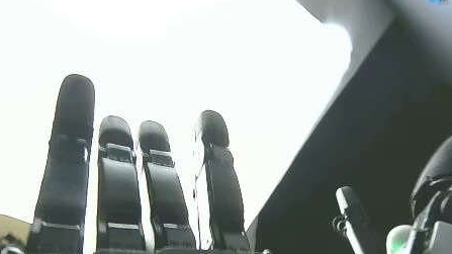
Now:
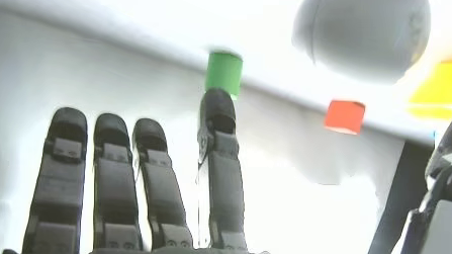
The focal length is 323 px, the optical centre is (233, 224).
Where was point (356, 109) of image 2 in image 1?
out of view
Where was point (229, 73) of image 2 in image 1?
out of view
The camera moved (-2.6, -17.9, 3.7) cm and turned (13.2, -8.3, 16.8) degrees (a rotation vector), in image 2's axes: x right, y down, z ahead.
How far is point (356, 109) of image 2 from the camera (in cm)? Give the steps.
Match in image 1: out of view, so can't triangulate
Estimated depth ≈ 30.6 cm
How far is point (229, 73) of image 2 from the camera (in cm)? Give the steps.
Match in image 1: out of view, so can't triangulate
Estimated depth ≈ 21.8 cm
